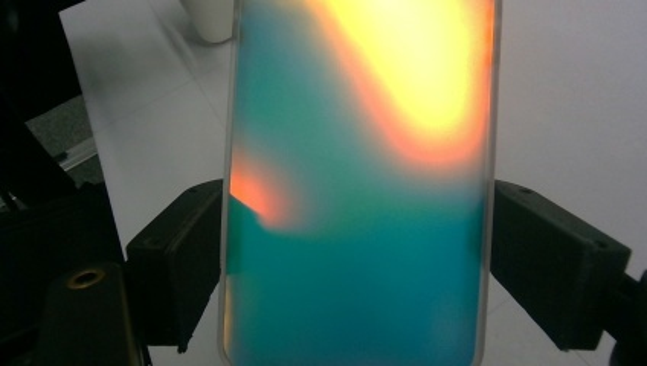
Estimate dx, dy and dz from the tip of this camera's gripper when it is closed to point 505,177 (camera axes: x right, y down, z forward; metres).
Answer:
(0.114, -0.010, 0.109)

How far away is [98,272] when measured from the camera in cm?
6.3

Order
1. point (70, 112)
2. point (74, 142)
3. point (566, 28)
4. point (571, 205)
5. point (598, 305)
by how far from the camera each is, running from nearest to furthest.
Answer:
point (598, 305), point (571, 205), point (566, 28), point (74, 142), point (70, 112)

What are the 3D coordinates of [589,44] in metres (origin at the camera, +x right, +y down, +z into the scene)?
(0.218, -0.113, 0.269)

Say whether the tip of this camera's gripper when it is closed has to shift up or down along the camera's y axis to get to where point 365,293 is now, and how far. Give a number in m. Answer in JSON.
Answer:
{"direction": "down", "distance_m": 0.019}

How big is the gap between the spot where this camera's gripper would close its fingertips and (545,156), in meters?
0.18

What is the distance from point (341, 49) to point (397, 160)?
0.03 meters

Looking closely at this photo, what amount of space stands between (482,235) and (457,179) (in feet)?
0.05

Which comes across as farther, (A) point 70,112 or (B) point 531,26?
(A) point 70,112

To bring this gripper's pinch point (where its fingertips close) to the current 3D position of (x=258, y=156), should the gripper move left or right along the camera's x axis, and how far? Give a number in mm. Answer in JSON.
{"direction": "left", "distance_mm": 24}

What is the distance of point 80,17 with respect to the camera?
42.3cm

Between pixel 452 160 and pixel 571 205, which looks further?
pixel 571 205

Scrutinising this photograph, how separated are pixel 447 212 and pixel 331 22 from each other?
0.05 meters

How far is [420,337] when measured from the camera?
7.8 centimetres

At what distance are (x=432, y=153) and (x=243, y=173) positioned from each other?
0.147 ft

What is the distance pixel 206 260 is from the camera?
0.07 metres

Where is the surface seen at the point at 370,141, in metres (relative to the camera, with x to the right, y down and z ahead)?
(0.011, -0.010, 0.077)

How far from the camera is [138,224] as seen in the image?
0.818ft

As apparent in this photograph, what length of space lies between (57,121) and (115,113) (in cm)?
184.0

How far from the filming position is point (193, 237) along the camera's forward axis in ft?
0.22

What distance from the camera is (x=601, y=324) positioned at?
0.06 meters

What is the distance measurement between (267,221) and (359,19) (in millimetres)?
53

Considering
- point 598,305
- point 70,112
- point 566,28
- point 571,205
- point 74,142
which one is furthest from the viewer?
point 70,112

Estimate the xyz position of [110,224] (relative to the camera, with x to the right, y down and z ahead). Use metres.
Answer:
(-0.173, 0.035, 0.268)

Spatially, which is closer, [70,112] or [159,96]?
[159,96]

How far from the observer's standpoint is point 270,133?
0.08 meters

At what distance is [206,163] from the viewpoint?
26.9 centimetres
